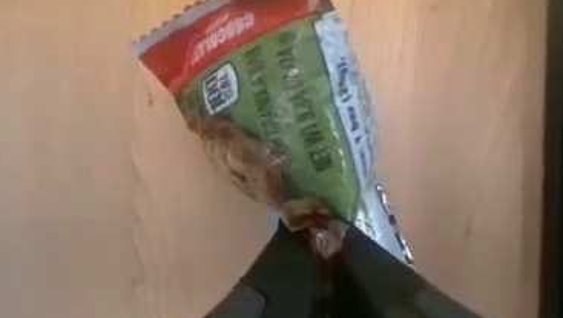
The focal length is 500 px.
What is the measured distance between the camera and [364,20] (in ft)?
0.383

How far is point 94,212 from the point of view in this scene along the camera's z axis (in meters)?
0.115

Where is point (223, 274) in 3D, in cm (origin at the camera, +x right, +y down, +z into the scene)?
(-1.4, 2.7, 11.7)

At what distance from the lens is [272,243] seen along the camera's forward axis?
9.6cm

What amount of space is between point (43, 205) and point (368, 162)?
0.076 meters

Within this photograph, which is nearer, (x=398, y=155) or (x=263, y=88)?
(x=263, y=88)

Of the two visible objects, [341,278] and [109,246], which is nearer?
[341,278]

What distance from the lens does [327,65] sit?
0.295 ft

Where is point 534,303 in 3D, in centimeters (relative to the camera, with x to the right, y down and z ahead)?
(6.1, 3.5, 11.9)

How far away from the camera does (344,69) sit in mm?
92

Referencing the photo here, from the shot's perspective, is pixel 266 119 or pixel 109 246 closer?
pixel 266 119

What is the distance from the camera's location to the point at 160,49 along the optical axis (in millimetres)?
96

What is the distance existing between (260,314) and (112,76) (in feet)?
0.240

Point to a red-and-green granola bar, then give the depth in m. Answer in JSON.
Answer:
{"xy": [275, 96], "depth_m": 0.090}

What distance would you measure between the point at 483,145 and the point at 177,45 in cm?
7.4

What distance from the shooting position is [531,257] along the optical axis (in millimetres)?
119

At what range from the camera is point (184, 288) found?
0.116 meters

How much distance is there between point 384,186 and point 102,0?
0.079 m
